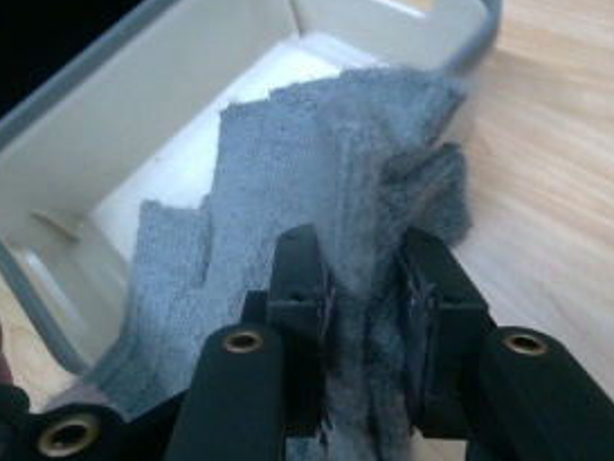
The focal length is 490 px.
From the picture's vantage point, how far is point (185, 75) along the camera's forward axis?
34.7 cm

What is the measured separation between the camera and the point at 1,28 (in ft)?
2.979

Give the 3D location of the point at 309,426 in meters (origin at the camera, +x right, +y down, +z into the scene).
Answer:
(0.000, 0.032, 0.078)

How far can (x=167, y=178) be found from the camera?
0.348 m

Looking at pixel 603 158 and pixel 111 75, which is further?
pixel 111 75

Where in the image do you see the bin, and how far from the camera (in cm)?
(122,86), 32.0 cm

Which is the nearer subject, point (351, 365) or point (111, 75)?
point (351, 365)

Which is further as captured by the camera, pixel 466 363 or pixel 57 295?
pixel 57 295

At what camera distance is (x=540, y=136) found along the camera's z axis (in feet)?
0.962

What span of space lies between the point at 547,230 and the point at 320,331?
0.745ft

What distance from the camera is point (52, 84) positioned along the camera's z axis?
0.966 feet

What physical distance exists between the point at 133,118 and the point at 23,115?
2.68 inches

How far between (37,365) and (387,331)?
286 millimetres

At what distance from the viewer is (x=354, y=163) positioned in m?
0.087

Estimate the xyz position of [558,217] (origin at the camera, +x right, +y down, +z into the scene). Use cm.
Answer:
(13.8, -0.7, 26.6)

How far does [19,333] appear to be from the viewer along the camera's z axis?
0.318m

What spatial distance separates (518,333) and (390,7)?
28.1cm

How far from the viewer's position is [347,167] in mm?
88
